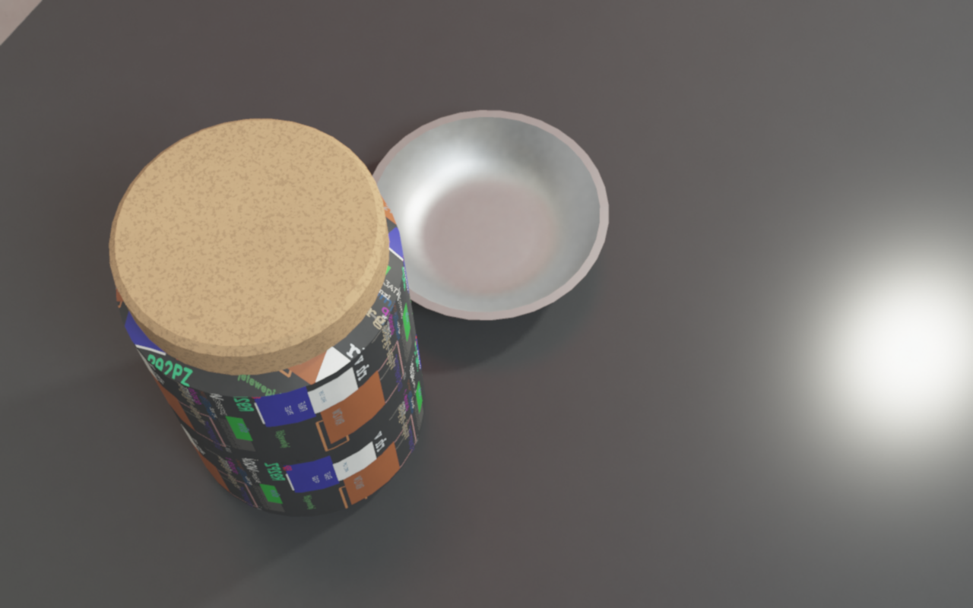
i need the depth for the jar at column 274, row 312
I need it in cm. 33.6
Which one is closer up, the bowl at column 492, row 213 or the point at column 293, row 398? point at column 293, row 398
Under 20 cm from the camera, the point at column 736, row 498? Reply YES or NO. NO
